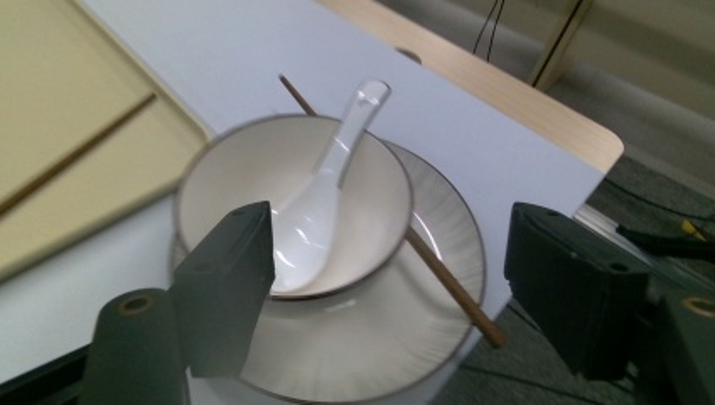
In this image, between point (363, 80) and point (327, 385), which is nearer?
point (327, 385)

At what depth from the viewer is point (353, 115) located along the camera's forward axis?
21.2cm

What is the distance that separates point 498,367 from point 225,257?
94.2 cm

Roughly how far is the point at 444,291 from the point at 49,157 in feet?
0.976

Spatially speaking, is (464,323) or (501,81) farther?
(501,81)

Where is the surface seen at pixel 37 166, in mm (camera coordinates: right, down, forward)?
(-232, -26, 265)

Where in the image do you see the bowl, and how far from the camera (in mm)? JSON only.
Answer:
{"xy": [253, 169], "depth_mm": 213}

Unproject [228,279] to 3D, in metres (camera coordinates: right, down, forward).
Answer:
(-0.024, 0.015, 0.069)

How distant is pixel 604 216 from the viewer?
1.109 meters

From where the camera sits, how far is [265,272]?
0.090 metres

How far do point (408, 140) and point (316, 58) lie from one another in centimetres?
14.7

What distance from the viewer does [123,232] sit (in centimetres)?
24.0

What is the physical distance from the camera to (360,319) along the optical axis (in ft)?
0.684

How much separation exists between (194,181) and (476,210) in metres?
0.199

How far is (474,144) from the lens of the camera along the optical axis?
12.82 inches

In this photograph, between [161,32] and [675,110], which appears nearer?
[161,32]

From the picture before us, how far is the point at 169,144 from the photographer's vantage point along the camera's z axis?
0.288 meters

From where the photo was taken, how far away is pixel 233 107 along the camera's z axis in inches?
12.80
